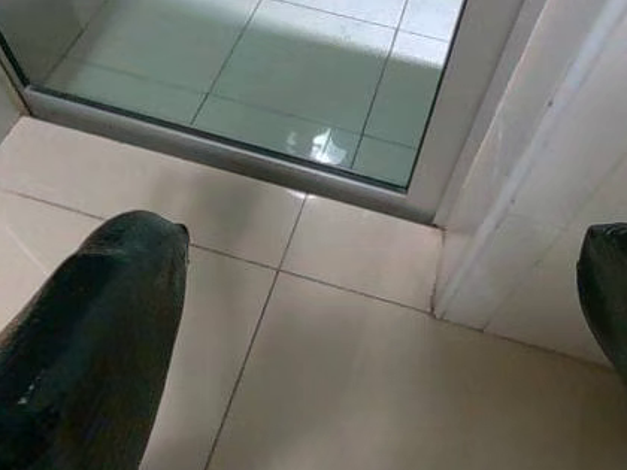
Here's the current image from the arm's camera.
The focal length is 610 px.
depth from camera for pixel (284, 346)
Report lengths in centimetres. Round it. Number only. 86
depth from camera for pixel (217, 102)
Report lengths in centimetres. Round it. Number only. 103
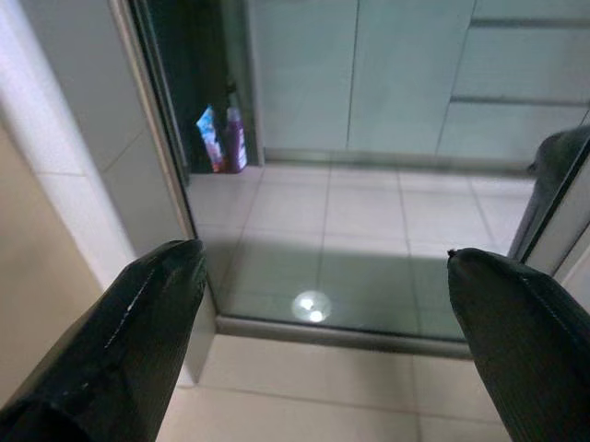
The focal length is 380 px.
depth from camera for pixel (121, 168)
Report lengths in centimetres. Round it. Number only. 51
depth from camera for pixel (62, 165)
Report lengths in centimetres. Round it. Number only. 46
